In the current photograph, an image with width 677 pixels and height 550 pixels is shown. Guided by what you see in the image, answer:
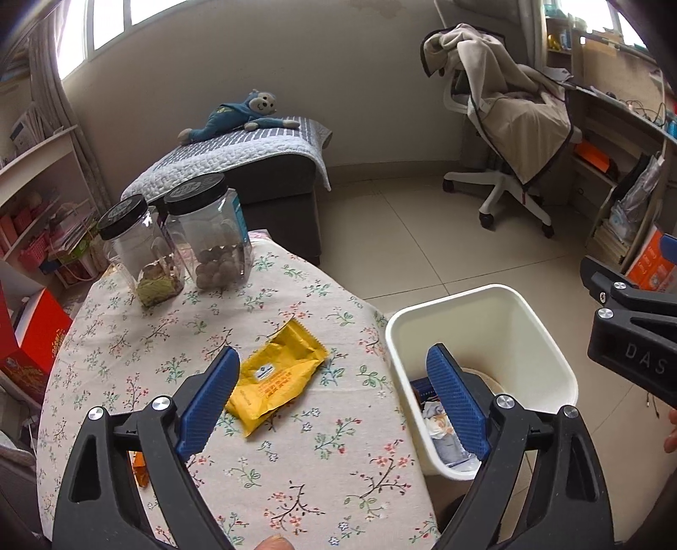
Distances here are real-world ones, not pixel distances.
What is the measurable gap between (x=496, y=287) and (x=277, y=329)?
0.315m

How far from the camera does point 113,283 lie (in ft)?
1.330

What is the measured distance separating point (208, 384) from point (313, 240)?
66.0 centimetres

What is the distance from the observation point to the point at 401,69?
86.9cm

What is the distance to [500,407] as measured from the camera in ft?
0.206

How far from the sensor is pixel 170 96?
770mm

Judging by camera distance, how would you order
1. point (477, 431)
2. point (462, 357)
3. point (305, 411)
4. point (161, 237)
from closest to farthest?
point (477, 431)
point (305, 411)
point (161, 237)
point (462, 357)

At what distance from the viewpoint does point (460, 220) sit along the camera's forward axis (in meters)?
0.939

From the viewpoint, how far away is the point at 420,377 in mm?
439

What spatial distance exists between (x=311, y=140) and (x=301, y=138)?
75 mm

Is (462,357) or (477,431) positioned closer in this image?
(477,431)

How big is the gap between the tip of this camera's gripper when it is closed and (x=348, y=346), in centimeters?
17.0

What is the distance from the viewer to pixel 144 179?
54.9 centimetres

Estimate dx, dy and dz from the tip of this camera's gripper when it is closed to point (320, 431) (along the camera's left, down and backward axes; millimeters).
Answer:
(13, 113, -94)

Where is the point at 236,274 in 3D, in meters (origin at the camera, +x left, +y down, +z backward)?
(0.144, -0.009, -0.372)

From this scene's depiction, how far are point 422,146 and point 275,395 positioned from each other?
4.342ft

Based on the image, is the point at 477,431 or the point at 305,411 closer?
the point at 477,431

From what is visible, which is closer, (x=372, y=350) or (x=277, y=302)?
(x=372, y=350)

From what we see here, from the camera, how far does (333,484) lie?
0.185 m

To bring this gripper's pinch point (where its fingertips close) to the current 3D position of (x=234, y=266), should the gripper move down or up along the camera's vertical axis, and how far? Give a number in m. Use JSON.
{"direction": "up", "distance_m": 0.055}

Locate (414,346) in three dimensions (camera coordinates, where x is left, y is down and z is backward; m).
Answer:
(-0.119, 0.097, -0.363)

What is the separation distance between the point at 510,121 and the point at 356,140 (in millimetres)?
728

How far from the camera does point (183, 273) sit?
15.99 inches

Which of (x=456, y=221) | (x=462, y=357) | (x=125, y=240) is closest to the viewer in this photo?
(x=125, y=240)

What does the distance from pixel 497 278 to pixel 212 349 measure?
2.589 ft

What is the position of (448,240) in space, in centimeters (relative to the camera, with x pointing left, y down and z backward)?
(-40.3, -14.0, -84.9)

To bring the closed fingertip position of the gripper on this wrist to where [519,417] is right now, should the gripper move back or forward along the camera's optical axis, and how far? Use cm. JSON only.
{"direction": "back", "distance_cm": 7.4}
